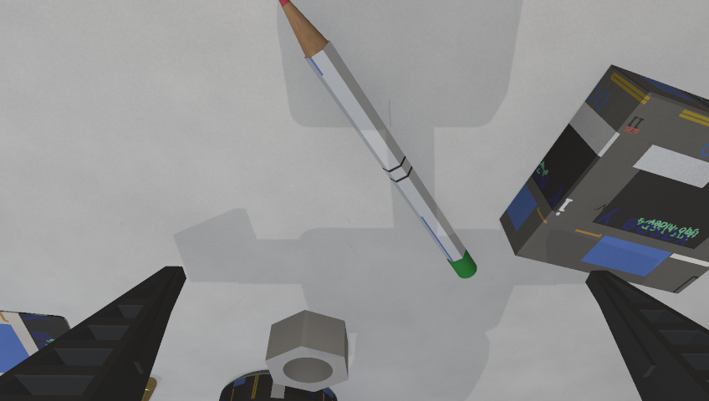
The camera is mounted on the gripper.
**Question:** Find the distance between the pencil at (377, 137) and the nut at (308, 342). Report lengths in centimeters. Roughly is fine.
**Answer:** My estimate is 11cm.

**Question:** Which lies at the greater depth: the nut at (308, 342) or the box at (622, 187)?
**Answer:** The nut is the more distant one.

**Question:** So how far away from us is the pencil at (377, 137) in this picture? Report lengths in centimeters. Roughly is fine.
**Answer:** 13cm.

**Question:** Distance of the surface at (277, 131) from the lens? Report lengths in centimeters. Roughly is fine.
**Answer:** Depth: 14cm.

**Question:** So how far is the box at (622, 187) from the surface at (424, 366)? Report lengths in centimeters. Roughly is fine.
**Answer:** Roughly 16cm.

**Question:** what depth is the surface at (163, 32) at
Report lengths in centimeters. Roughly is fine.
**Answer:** Approximately 12cm.

